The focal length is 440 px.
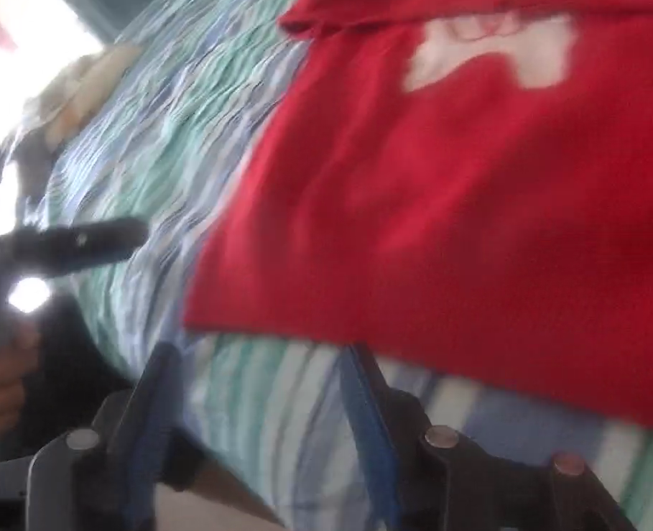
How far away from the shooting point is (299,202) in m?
0.244

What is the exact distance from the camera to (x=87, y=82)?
70.2cm

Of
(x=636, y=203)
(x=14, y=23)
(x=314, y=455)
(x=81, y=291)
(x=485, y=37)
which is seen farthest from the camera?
(x=14, y=23)

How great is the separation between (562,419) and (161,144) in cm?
40.5

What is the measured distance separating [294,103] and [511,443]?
0.864 feet

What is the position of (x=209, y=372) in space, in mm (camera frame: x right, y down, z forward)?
(-62, 59, 228)

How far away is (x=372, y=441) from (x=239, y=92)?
0.360 meters

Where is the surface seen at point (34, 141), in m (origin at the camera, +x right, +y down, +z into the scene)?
(-0.540, -0.231, 0.670)

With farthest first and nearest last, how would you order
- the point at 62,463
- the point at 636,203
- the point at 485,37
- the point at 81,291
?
the point at 81,291
the point at 485,37
the point at 636,203
the point at 62,463

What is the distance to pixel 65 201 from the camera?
476mm

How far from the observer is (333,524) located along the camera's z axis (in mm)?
162

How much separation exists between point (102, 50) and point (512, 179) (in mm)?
917

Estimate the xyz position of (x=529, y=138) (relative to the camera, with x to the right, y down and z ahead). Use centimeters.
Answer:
(9.4, -5.5, 18.0)

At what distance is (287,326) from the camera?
0.203 m

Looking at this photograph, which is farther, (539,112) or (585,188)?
(539,112)

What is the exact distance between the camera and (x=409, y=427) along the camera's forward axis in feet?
0.298

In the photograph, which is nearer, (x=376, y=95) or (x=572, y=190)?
(x=572, y=190)

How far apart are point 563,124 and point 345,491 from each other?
0.594 ft

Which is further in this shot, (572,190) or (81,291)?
(81,291)

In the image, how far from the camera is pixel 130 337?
0.301 m

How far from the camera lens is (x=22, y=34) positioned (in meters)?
2.019

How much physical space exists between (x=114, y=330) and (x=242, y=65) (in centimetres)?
29.0

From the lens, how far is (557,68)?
193 mm
